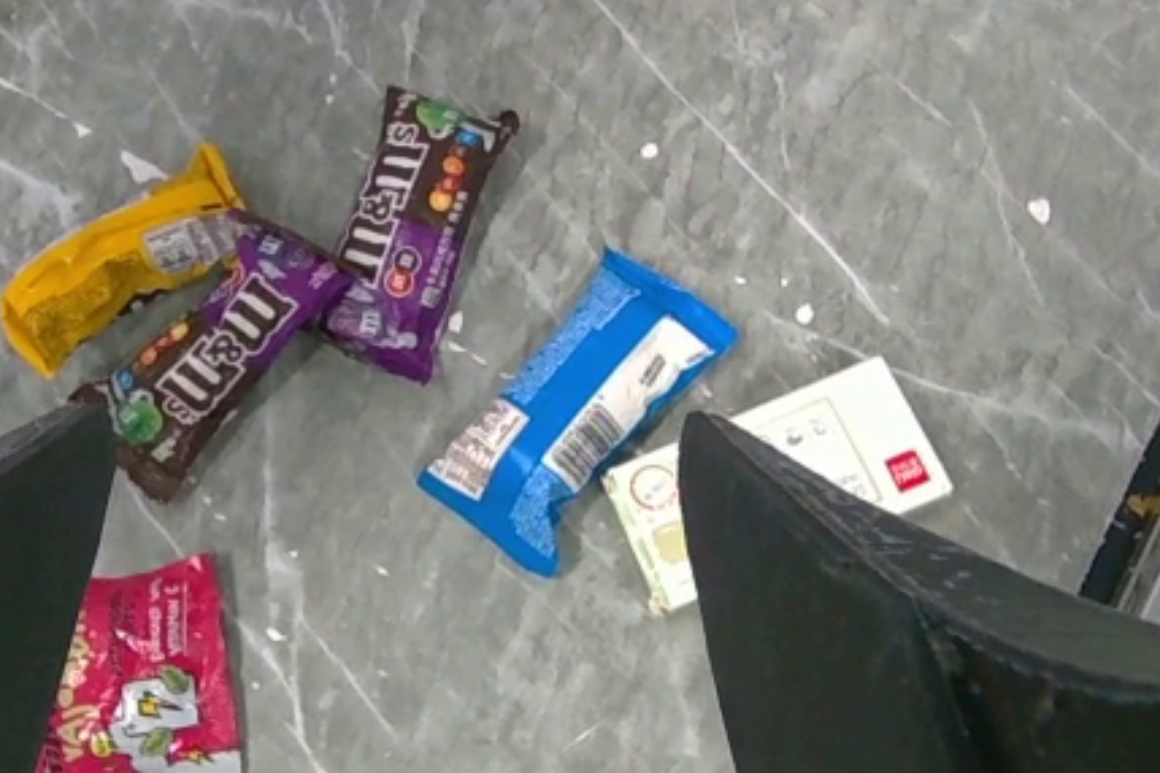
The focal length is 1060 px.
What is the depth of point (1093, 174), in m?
0.432
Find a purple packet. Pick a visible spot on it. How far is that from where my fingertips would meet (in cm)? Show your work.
Where the fingertips would meet: pixel (441, 440), depth ~ 14.9 cm
Purple packet: pixel (401, 244), depth ~ 43.2 cm
Ahead = object depth - fingertip depth = 43.2 - 14.9 = 28.3 cm
Right of the fingertips ~ -1.4 cm
Down from the fingertips ~ -4.4 cm
Distance = sqrt(ahead**2 + right**2 + down**2) = sqrt(28.3**2 + (-1.4)**2 + (-4.4)**2) = 28.7 cm
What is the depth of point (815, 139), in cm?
45.0
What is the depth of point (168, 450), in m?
0.428
